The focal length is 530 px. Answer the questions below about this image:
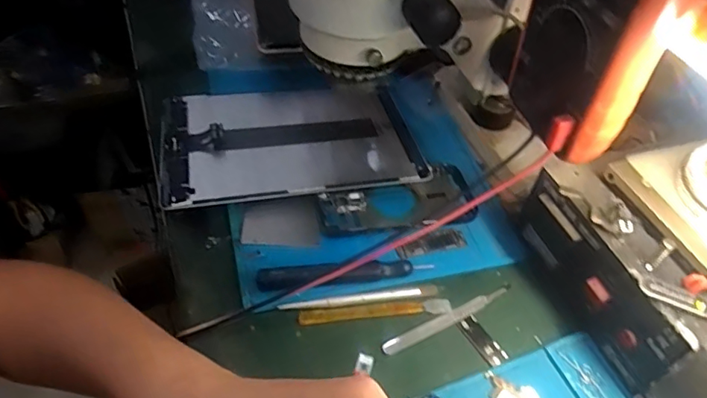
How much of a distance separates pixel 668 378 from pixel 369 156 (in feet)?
1.027

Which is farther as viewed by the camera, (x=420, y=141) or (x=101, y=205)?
(x=101, y=205)

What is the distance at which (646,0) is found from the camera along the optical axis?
25.9 centimetres

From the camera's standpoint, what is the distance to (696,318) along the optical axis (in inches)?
13.15

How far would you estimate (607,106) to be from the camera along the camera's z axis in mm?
312

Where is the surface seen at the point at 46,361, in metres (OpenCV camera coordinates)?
(-0.188, 0.100, 0.326)

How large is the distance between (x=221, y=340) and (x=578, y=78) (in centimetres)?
29.9

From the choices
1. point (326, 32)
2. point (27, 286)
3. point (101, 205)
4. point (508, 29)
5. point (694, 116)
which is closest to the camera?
point (27, 286)

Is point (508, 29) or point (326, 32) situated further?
point (508, 29)

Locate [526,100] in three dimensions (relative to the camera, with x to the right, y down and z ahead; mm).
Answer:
(122, -69, 373)

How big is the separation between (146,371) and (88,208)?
3.592 feet

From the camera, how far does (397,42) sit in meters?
0.401

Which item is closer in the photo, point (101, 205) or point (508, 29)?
point (508, 29)

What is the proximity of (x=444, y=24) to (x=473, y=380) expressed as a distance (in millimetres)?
251

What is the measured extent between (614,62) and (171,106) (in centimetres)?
43.0

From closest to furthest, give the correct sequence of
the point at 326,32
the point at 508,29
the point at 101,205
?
the point at 326,32
the point at 508,29
the point at 101,205

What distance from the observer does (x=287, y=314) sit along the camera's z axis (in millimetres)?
408

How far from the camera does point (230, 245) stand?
0.448 metres

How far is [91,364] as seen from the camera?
0.901 ft

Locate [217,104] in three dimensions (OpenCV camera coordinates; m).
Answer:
(-0.148, -0.103, 0.578)

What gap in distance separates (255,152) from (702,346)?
1.272ft

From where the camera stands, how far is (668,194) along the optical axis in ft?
1.266

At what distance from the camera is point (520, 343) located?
408mm
